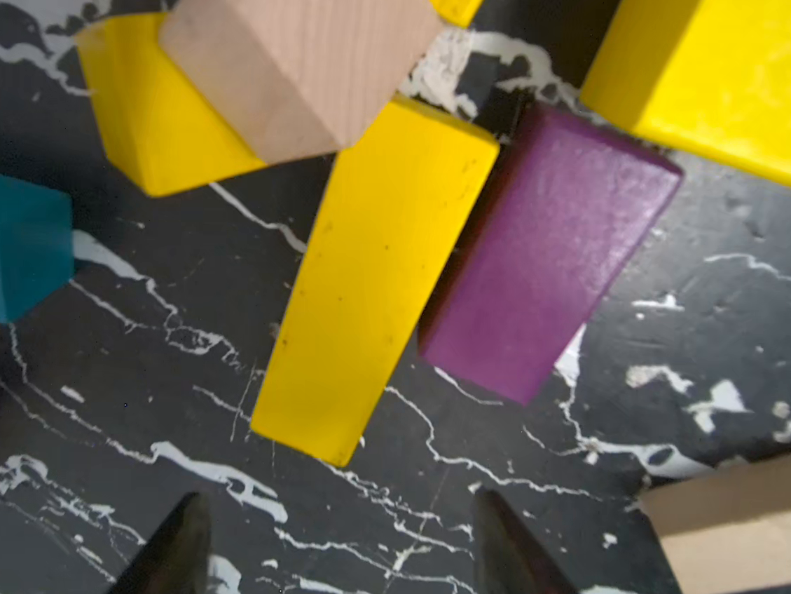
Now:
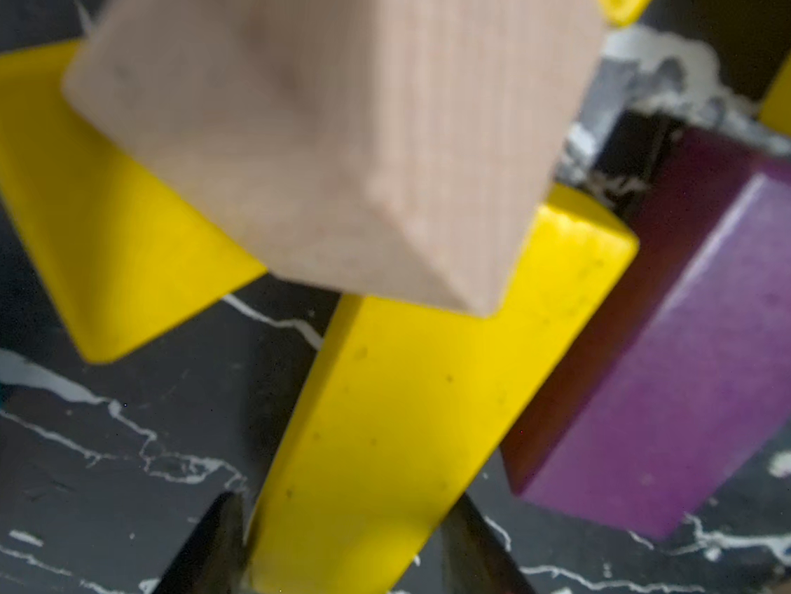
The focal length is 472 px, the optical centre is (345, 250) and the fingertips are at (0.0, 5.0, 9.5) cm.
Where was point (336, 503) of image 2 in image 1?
[317, 351]
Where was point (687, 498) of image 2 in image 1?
[538, 367]
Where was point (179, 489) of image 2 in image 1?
[189, 359]
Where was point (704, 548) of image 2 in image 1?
[584, 451]
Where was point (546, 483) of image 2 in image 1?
[440, 346]
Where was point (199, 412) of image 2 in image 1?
[208, 293]
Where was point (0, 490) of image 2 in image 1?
[60, 349]
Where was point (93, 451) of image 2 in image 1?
[131, 320]
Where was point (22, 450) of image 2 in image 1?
[81, 316]
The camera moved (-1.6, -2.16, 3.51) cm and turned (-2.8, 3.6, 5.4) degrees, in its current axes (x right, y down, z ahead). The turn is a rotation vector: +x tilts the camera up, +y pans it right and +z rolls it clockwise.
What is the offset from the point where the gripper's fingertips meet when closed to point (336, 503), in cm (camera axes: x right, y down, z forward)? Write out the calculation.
In image 1: (317, 351)
Lens distortion: small
Corrected for the turn = (317, 351) rotated by (2.8, -3.6, -5.4) degrees = (296, 331)
Disparity in y = 331 - 503 = -172 px
Pixels from centre = 331 - 250 = 81 px
Depth = (focal length * move down - pixels from centre * move ahead) / disparity = (472 * (-2.16) - 81 * 3.51) / (-172) = (-1019.52 - 284.31) / (-172) = -1303.83 / (-172) = 7.6 cm
Right of the camera ~ -0.1 cm
Down from the camera ~ 3.8 cm
Offset = (right, down, depth) - fingertips = (-0.1, 3.8, 7.6) - (0.0, 5.0, 9.5) = (-0.1, -1.2, -1.9) cm
Between the fingers? no
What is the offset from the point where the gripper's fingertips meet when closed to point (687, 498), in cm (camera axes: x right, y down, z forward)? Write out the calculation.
In image 1: (538, 367)
Lens distortion: small
Corrected for the turn = (538, 367) rotated by (2.8, -3.6, -5.4) degrees = (511, 324)
Disparity in x = 511 - 687 = -176 px
Pixels from centre = 511 - 345 = 166 px
Depth = (focal length * move right - pixels from centre * move ahead) / disparity = (472 * (-1.6) - 166 * 3.51) / (-176) = (-755.2 - 582.66) / (-176) = -1337.86 / (-176) = 7.6 cm
Right of the camera ~ 5.5 cm
Down from the camera ~ 3.8 cm
Offset = (right, down, depth) - fingertips = (5.5, 3.8, 7.6) - (0.0, 5.0, 9.5) = (5.5, -1.2, -1.9) cm
Between the fingers? no
